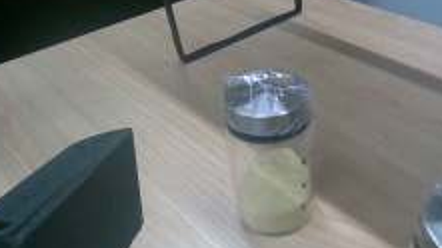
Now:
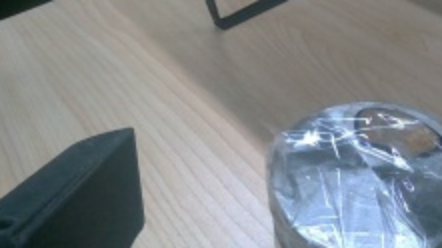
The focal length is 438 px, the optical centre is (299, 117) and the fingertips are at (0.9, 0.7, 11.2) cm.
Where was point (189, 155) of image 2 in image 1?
[168, 136]
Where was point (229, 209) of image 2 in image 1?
[198, 163]
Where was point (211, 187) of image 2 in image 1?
[185, 152]
